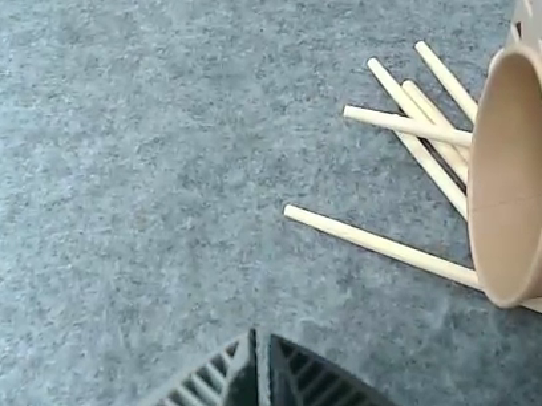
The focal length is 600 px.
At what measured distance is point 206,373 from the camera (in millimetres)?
114

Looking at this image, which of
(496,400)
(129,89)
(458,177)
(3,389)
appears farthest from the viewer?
(129,89)

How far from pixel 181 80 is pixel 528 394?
0.19 metres

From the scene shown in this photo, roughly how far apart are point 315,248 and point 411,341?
48 millimetres

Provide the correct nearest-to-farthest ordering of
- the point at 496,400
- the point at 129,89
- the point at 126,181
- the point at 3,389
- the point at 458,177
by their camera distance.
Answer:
1. the point at 496,400
2. the point at 3,389
3. the point at 458,177
4. the point at 126,181
5. the point at 129,89

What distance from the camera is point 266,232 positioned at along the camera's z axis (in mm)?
225

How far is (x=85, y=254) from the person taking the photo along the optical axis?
0.750 feet

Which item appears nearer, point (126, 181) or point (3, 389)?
point (3, 389)

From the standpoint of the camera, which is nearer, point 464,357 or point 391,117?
point 464,357

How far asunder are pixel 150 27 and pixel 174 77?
0.04m

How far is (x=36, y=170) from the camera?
25.5cm

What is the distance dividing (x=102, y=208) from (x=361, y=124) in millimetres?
109

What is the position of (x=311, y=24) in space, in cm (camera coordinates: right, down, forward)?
(1.9, -8.3, 28.6)

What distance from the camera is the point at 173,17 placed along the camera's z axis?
0.30 m

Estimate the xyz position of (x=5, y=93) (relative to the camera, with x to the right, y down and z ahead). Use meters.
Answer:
(-0.119, -0.049, 0.283)

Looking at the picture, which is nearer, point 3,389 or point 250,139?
point 3,389

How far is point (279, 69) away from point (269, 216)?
77 mm

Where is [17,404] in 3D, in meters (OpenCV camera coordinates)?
(-0.084, 0.067, 0.200)

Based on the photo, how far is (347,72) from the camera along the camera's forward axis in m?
0.27

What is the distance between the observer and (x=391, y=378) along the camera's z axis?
0.19 metres

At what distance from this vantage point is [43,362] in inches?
8.14

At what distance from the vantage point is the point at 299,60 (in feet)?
0.90

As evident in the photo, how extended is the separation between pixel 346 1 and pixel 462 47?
61 millimetres
